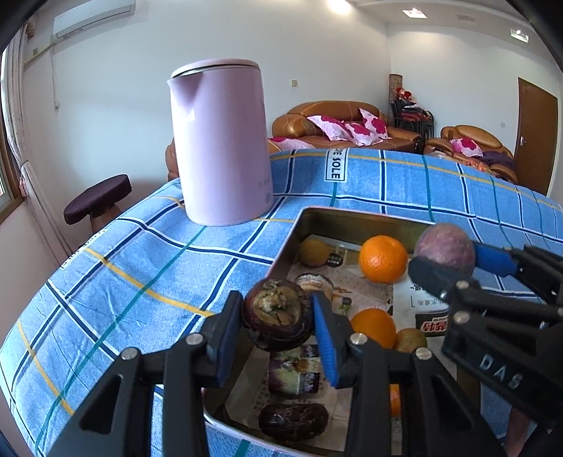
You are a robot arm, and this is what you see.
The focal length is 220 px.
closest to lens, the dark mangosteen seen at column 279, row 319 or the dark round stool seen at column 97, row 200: the dark mangosteen
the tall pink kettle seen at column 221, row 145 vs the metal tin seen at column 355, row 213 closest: the metal tin
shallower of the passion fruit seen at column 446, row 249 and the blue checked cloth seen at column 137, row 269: the passion fruit
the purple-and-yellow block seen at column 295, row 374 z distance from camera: 100 mm
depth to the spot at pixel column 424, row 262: 113 mm
